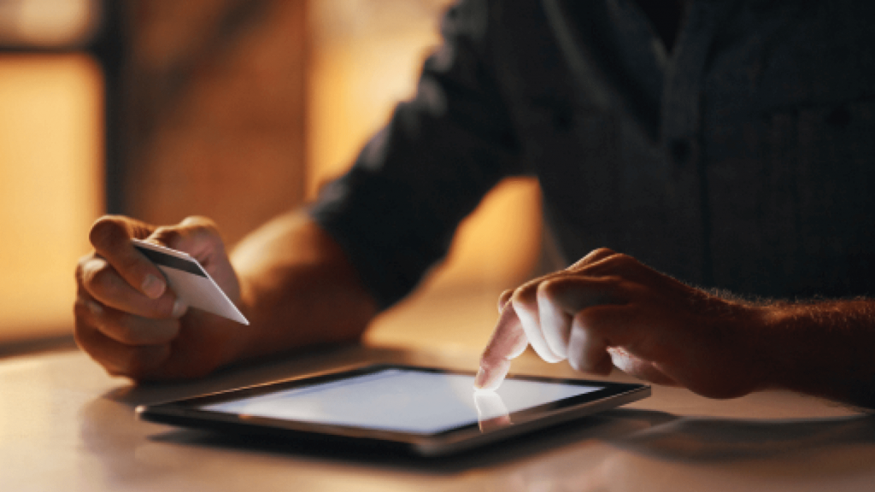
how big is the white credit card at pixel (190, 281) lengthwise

8.8 centimeters.

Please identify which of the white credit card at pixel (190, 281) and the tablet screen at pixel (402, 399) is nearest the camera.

The tablet screen.

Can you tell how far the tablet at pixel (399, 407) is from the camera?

65.7 centimeters.

